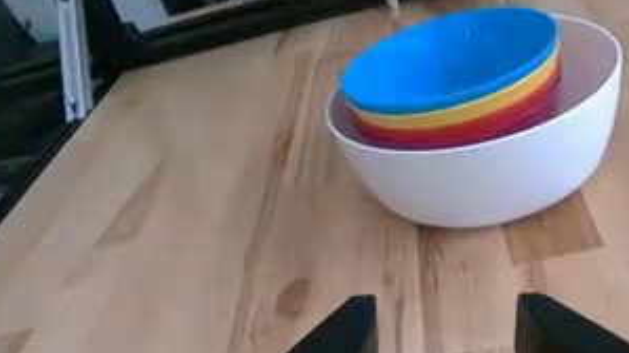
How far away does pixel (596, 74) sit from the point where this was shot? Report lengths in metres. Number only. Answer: 0.36
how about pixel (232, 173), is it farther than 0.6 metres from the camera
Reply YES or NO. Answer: NO
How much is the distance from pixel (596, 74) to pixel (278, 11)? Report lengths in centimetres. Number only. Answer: 46
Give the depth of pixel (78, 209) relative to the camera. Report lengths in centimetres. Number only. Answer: 53
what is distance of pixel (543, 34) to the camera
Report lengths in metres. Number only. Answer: 0.36
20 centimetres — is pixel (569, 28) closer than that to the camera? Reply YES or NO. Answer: NO
